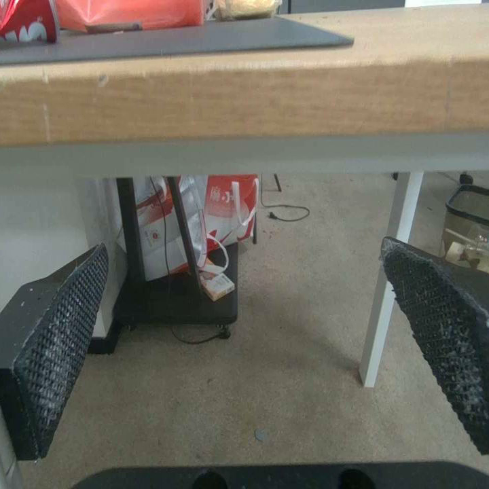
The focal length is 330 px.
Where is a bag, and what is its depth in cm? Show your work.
Pixel: (231, 194)
Edge pixels: (204, 210), (256, 210)
Span in pixels = 256 - 204 = 52 px
Real span ~ 20.3 cm
Depth = focal length * real span / span in pixels = 330 * 20.3 / 52 = 128.8 cm
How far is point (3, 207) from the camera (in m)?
0.925
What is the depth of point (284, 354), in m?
1.081
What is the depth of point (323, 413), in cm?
93.1
